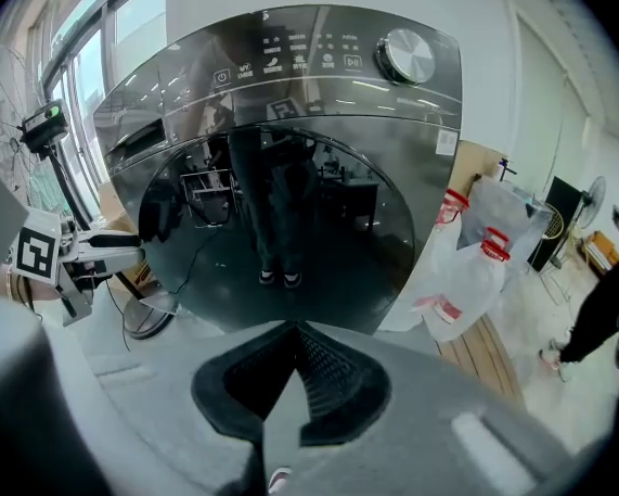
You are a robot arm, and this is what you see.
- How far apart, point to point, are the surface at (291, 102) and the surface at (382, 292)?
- 34.5 centimetres
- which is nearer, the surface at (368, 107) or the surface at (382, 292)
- The surface at (368, 107)
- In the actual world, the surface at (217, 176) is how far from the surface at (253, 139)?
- 6.9 centimetres
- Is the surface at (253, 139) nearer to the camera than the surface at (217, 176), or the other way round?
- The surface at (253, 139)
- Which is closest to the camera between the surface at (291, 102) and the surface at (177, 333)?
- The surface at (291, 102)
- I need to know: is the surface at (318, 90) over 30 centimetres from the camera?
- No
